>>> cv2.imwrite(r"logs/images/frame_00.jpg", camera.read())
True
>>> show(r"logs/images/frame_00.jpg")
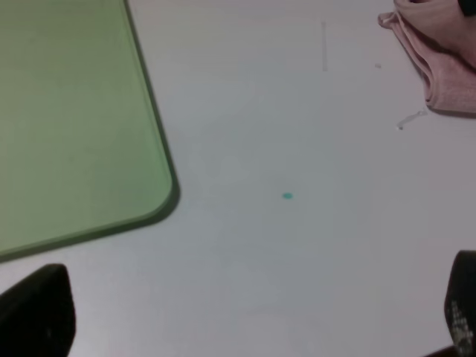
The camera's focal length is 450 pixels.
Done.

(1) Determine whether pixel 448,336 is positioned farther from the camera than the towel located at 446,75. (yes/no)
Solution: No
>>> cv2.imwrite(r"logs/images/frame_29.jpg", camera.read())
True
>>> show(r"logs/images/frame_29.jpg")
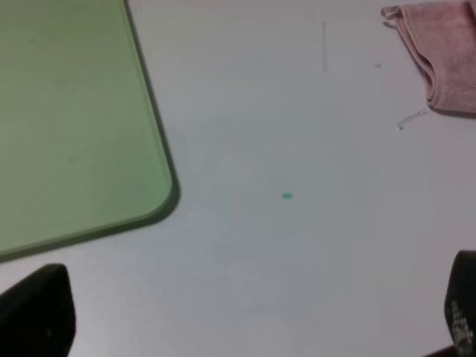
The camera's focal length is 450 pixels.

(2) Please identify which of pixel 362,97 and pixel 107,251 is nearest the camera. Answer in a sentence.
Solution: Of pixel 107,251 and pixel 362,97, the one nearer the lens is pixel 107,251.
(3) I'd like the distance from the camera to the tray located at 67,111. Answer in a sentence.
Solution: By my estimate, the tray located at 67,111 is 47.0 centimetres from the camera.
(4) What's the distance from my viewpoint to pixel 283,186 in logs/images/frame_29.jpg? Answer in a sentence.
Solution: The estimated depth of pixel 283,186 in logs/images/frame_29.jpg from the camera is 42.8 centimetres.
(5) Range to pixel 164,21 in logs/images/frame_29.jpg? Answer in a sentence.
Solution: The estimated depth of pixel 164,21 in logs/images/frame_29.jpg from the camera is 55.3 centimetres.
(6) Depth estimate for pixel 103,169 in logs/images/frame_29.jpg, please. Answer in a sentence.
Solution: Seen from the camera, pixel 103,169 in logs/images/frame_29.jpg lies at a depth of 43.3 centimetres.
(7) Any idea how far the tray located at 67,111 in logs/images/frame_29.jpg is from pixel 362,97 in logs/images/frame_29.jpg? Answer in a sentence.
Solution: Going straight from the tray located at 67,111 in logs/images/frame_29.jpg to pixel 362,97 in logs/images/frame_29.jpg covers 31.2 centimetres.
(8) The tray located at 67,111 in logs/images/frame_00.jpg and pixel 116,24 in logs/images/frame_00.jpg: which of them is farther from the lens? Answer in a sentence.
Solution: Between pixel 116,24 in logs/images/frame_00.jpg and the tray located at 67,111 in logs/images/frame_00.jpg, the one that lies farther from the camera is pixel 116,24 in logs/images/frame_00.jpg.
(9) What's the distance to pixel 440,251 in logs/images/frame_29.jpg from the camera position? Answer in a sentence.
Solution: The camera is separated from pixel 440,251 in logs/images/frame_29.jpg by 39.4 centimetres.
